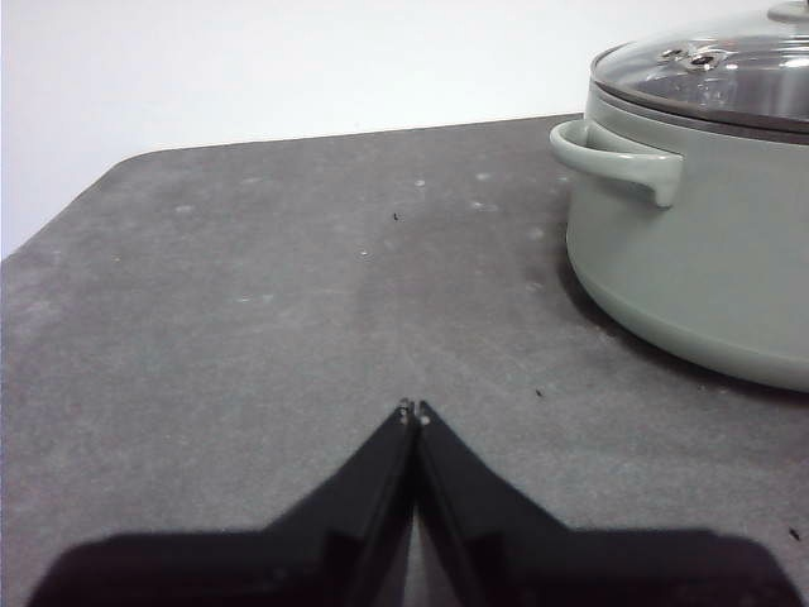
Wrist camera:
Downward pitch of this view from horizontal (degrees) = 32°
